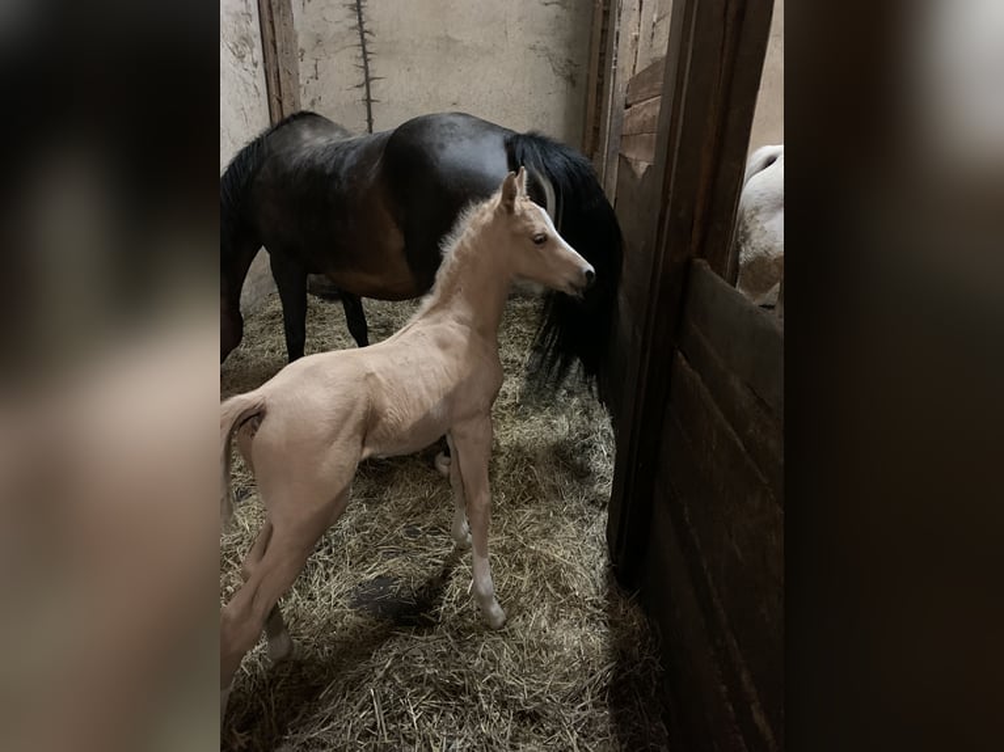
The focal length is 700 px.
the dark brown horse at [405, 223] distance from viewpoint (meters): 3.10
